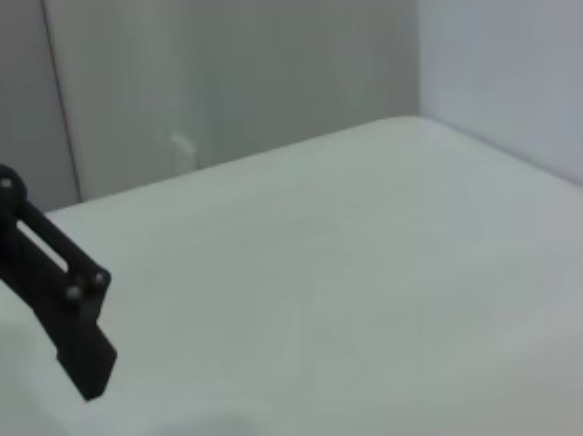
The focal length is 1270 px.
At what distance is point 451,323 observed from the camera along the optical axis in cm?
63.5

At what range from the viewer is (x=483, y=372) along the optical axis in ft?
1.95

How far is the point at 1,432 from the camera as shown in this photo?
575mm

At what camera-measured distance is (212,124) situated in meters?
1.66

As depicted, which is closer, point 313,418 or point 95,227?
point 313,418

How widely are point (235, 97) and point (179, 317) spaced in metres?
0.93

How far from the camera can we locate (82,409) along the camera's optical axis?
58.6 cm

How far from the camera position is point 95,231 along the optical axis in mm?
756

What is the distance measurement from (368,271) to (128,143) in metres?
1.29

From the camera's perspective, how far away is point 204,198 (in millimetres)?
789

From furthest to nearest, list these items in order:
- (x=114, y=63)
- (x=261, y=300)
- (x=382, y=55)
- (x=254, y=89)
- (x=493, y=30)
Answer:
(x=114, y=63) > (x=254, y=89) > (x=382, y=55) > (x=493, y=30) > (x=261, y=300)

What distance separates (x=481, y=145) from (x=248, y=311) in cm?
24.1

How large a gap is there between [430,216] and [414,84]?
175mm

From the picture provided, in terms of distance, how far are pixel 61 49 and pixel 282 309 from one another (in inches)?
60.35

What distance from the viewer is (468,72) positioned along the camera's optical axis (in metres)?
0.83

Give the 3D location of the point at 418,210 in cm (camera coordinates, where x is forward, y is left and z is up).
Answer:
(75.2, -7.4, 0.4)

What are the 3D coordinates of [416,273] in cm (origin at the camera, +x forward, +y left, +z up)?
(68.5, -6.7, -3.0)

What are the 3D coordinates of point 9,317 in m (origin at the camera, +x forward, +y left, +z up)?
(0.671, 0.151, -0.053)

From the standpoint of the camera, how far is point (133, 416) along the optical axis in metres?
0.58

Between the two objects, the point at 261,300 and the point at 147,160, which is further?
the point at 147,160

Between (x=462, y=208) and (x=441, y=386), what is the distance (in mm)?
188

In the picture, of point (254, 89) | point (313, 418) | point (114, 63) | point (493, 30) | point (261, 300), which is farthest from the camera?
point (114, 63)
